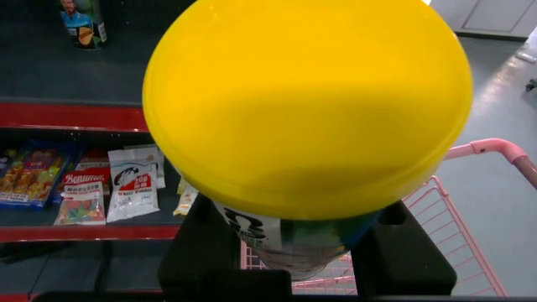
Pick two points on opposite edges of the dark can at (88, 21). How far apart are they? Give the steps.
Actual span ≈ 6.4 cm
Opposite edges: (66, 27), (102, 18)
Span in pixels = √((102 − 66)² + (27 − 18)²) = 37 px
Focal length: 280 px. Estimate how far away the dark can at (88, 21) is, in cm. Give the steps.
Distance from the camera = focal length × actual span / span in pixels = 280 × 6.4 / 37 = 48.4 cm
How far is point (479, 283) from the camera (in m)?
1.182
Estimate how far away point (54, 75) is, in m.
0.483
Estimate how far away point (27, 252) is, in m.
0.990
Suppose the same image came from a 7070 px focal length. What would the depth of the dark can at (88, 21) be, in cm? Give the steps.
Distance from the camera = focal length × actual span / span in pixels = 7070 × 6.4 / 37 = 1222.9 cm
